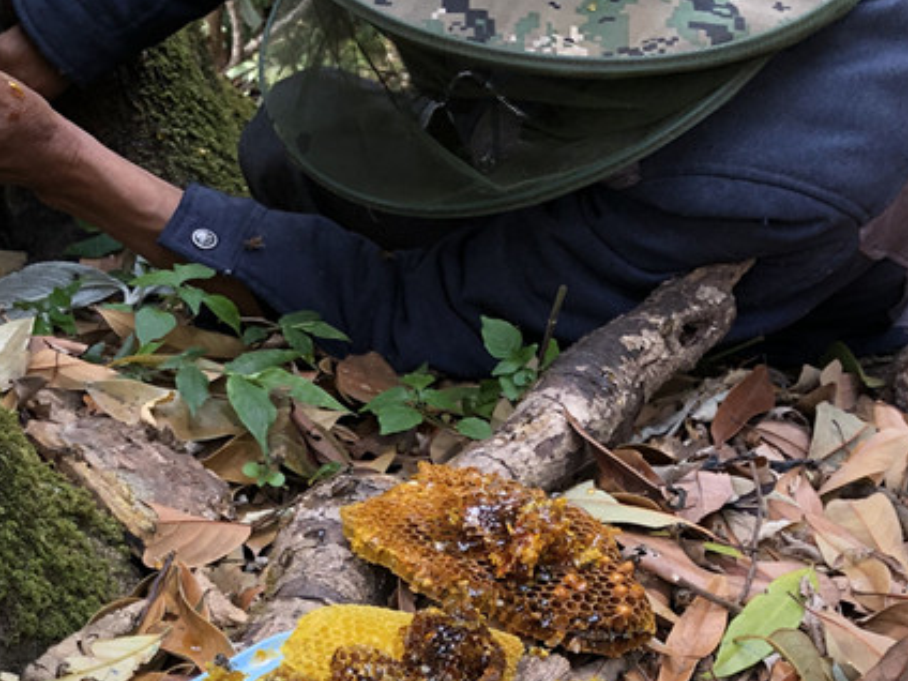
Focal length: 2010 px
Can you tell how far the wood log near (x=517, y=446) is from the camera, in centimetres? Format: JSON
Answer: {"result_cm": 103.6}
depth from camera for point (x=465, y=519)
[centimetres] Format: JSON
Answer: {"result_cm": 92.9}
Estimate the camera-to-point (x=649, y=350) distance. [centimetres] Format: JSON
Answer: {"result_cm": 109.4}
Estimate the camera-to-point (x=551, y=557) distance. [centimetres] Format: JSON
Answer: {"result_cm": 92.8}
